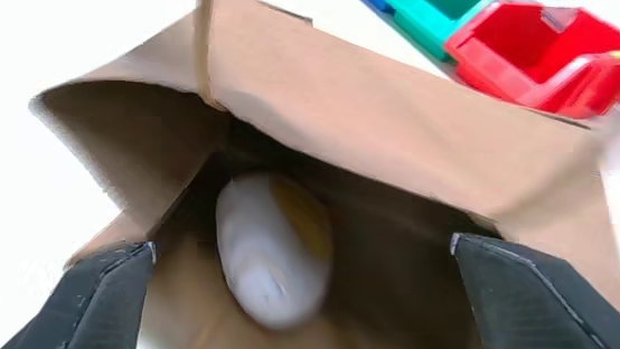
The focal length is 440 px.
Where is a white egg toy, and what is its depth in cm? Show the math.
Pixel: (271, 242)
Opposite edges: (266, 174), (285, 328)
Size in the image = sqrt((285 - 266)^2 + (328 - 174)^2) = 155 px
Real size ≈ 7.7 cm
Depth = focal length * real size / size in the image = 440 * 7.7 / 155 = 21.9 cm
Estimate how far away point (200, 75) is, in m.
0.135
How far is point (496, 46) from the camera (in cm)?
50.3
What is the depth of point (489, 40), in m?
0.492
